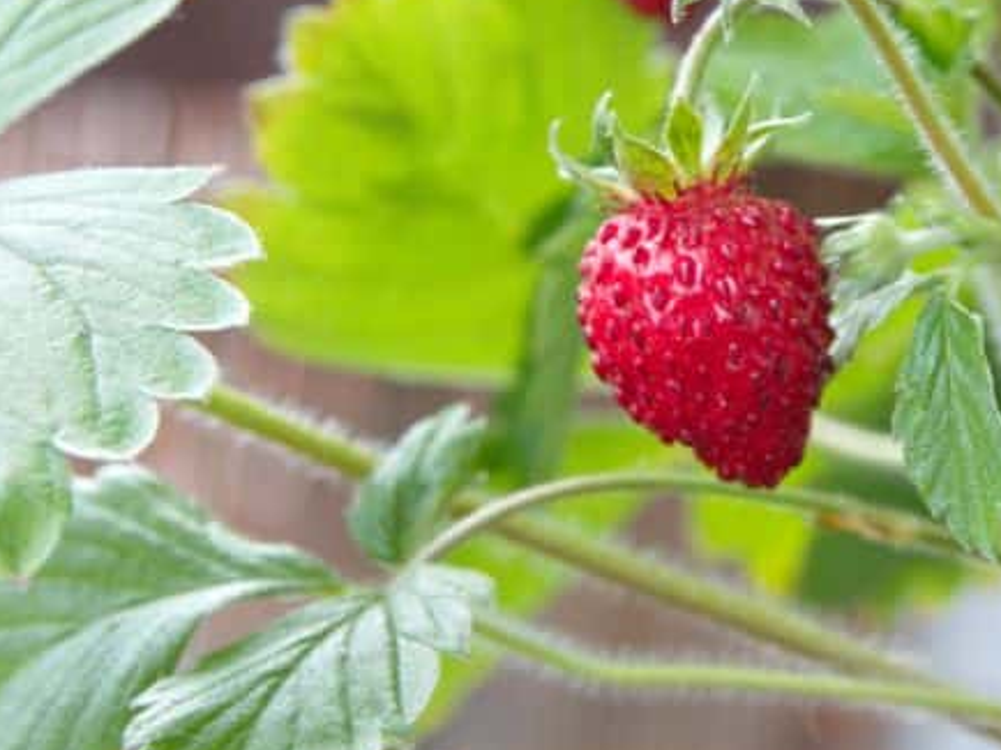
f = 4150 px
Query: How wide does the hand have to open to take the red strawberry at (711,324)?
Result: around 0.013 m
